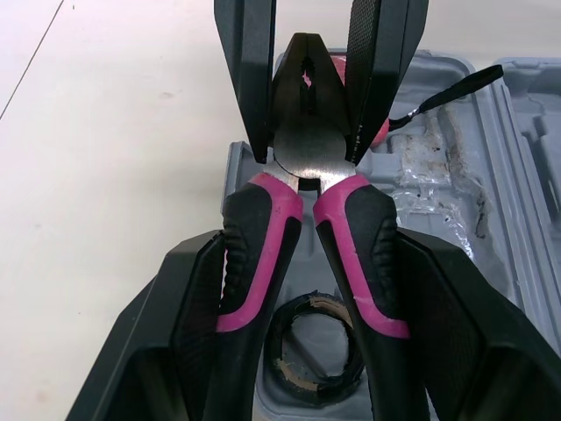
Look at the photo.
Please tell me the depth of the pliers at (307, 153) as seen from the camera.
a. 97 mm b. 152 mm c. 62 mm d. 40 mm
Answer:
a
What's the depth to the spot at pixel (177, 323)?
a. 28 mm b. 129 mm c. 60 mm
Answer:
c
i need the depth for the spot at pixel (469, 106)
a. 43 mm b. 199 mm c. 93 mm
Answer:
b
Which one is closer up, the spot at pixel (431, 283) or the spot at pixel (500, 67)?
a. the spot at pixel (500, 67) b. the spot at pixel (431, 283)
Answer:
b
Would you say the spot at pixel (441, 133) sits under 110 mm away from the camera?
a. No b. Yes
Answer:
a
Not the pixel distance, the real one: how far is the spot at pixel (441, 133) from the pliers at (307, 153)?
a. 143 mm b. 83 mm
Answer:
a
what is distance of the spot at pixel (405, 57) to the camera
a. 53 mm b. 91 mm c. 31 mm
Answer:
b
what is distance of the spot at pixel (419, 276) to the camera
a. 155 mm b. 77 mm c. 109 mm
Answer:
b
